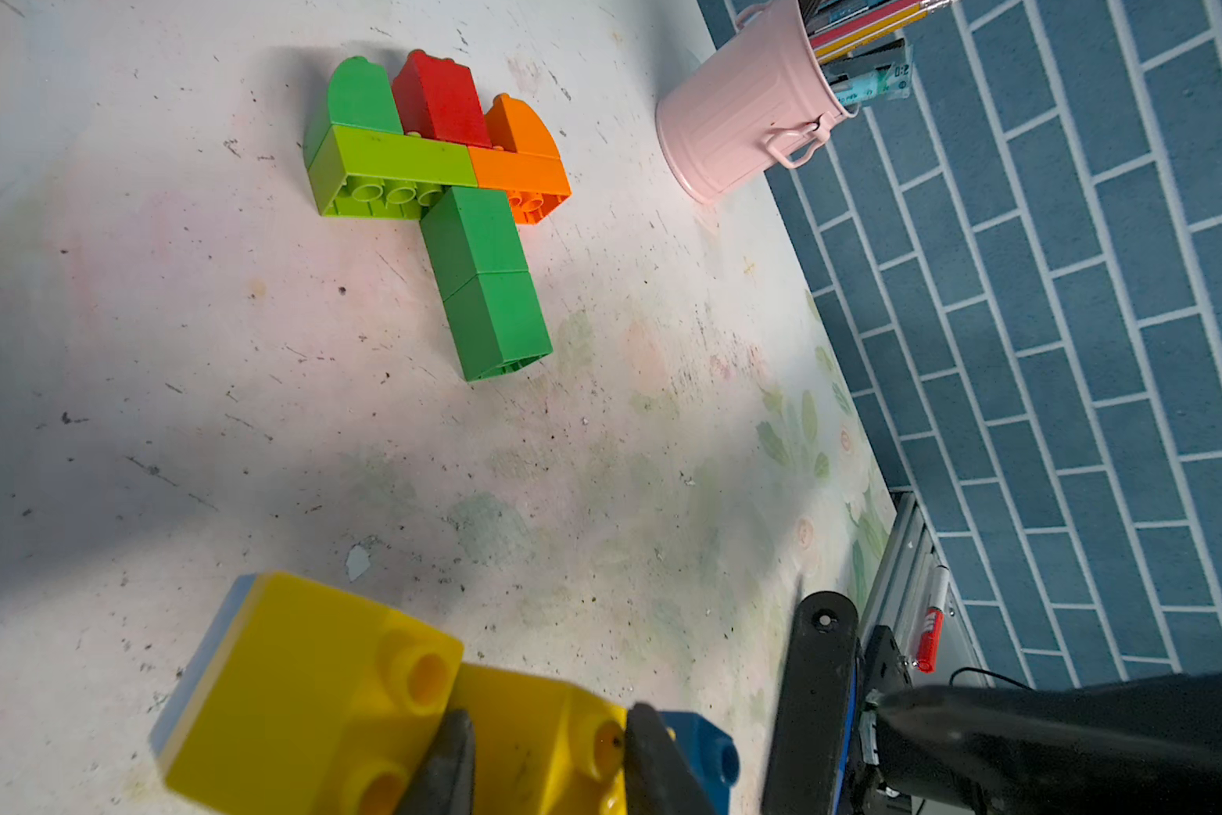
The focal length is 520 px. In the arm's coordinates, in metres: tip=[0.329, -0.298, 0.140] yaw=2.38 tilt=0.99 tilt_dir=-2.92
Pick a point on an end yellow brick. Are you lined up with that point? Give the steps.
End yellow brick: pixel (529, 773)
Going straight down, the gripper lands at: (548, 715)
Offset right in the picture: about -0.011 m
Offset up in the picture: about -0.005 m
Picture right, in the arm's axes = (cos(yaw), sin(yaw)) = (cos(2.38), sin(2.38)) = (-0.724, 0.690)
Picture up, in the arm's axes = (-sin(yaw), cos(yaw)) = (-0.690, -0.724)
Move = offset right * picture right + offset up * picture up = -0.011 * (-0.724, 0.690) + (-0.005) * (-0.690, -0.724) = (0.011, -0.004) m
Target = tip + move = (0.329, -0.298) + (0.011, -0.004) = (0.340, -0.302) m
Distance to move = sqrt(0.011^2 + (-0.004)^2) = 0.012 m
Lined up (within 0.02 m)? 0.012 < 0.02, so yes
